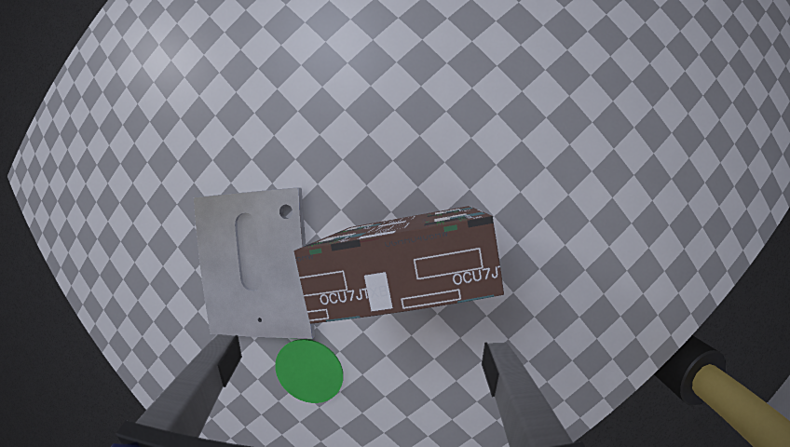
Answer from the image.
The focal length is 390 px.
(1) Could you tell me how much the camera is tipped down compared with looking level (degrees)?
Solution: 82 deg
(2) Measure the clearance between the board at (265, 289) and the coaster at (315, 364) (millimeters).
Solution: 5mm
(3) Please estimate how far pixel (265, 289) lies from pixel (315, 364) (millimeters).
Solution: 117mm
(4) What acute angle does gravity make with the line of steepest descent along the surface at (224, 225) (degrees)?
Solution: 90 deg
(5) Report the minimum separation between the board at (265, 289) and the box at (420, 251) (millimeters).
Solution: 57mm
